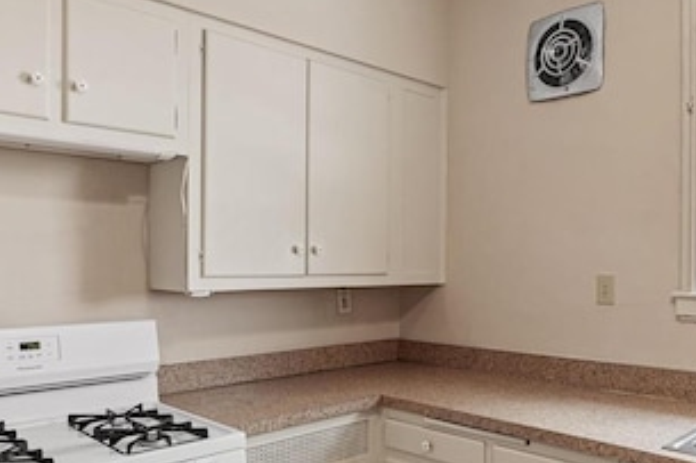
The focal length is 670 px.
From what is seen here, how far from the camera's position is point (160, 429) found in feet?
6.07

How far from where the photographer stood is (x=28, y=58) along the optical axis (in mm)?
1978

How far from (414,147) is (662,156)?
3.55 ft

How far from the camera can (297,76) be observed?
8.34 feet

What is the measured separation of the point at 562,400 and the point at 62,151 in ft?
5.92

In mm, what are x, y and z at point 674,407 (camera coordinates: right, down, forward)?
(1067, 573, 2020)

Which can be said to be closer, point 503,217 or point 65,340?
point 65,340

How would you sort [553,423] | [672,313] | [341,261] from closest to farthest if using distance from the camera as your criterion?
[553,423], [672,313], [341,261]

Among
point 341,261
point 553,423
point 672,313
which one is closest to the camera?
point 553,423

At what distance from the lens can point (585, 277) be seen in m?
2.45

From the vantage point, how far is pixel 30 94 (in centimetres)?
197

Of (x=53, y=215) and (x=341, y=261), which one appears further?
(x=341, y=261)

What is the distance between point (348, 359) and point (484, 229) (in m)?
0.84

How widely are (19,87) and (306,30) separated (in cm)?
102

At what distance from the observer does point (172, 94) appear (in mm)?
2231

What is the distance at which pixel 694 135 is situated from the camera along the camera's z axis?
84.8 inches

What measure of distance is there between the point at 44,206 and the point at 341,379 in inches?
47.1

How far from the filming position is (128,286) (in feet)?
7.83

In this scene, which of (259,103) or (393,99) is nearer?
(259,103)

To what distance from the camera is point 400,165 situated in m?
2.89

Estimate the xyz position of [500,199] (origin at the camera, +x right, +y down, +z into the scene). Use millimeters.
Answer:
(664, -133, 2802)

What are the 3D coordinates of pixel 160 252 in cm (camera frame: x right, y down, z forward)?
(-62, 8, 237)

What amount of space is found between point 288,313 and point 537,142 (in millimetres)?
1238
